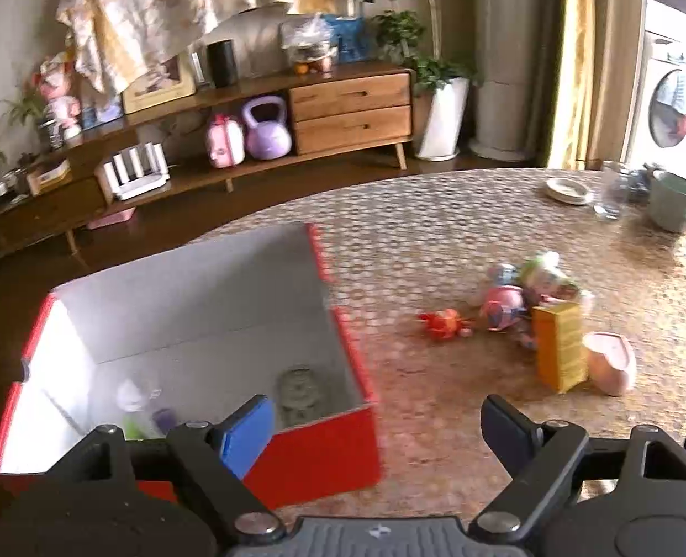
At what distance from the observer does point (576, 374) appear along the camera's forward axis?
0.302m

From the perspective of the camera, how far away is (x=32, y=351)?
0.277m

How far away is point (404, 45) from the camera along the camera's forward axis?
1.608m

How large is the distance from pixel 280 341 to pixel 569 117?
1697 mm

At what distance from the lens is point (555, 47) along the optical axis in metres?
1.369

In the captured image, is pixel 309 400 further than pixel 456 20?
No

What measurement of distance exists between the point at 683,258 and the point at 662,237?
54 mm

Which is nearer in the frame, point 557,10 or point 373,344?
point 373,344

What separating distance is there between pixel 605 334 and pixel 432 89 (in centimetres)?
153.0

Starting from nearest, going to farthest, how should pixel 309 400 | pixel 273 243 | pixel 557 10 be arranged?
pixel 309 400 → pixel 273 243 → pixel 557 10

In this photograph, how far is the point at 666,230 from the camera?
1.628 ft

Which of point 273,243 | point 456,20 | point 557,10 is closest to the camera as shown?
point 273,243

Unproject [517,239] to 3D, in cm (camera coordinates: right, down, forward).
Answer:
(22.5, -5.3, 50.4)

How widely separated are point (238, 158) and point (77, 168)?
734 mm

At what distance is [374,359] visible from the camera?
0.375 metres

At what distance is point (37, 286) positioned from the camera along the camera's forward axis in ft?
4.788

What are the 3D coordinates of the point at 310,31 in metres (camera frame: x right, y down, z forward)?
(-0.152, -1.008, 1.473)

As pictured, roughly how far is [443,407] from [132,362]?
320 mm

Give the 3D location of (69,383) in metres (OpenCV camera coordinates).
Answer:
(-0.270, 0.096, 0.330)

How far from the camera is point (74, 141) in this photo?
56.75 inches

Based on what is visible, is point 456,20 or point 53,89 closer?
point 53,89

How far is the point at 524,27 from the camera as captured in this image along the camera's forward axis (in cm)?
141.0

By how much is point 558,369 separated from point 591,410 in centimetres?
5.4
